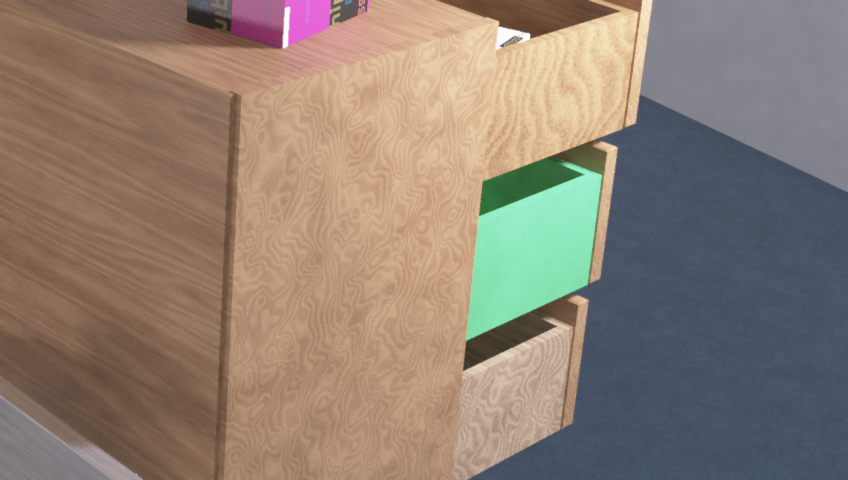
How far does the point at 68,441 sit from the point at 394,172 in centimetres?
24.5

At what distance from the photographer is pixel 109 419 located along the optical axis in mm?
1177

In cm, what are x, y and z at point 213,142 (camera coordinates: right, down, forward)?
(-11.3, -5.2, 104.2)

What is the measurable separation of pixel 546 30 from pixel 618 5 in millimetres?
62

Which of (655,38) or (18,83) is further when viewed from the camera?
(655,38)

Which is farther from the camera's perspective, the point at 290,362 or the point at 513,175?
the point at 513,175

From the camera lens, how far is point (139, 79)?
1.071 metres

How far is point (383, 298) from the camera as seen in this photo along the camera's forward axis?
1.179 meters

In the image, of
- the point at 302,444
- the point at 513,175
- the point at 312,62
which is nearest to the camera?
the point at 312,62

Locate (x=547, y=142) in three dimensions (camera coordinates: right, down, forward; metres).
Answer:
(0.082, -0.065, 1.285)

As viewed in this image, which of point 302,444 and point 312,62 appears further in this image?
point 302,444

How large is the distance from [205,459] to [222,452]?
0.044 feet

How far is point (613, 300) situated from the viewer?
374.1cm

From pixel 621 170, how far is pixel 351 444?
10.472ft

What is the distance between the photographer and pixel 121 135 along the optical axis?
1095mm

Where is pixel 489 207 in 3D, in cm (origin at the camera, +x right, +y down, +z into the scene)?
(4.8, -2.4, 141.9)

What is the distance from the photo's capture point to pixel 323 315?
114.0 centimetres

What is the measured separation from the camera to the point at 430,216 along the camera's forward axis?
46.72 inches

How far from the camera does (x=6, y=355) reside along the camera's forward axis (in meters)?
1.235

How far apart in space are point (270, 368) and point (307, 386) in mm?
40

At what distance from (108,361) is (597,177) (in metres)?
0.379

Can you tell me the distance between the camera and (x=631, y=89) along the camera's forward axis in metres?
1.338

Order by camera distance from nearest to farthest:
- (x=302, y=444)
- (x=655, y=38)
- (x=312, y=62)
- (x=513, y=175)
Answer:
(x=312, y=62) < (x=302, y=444) < (x=513, y=175) < (x=655, y=38)
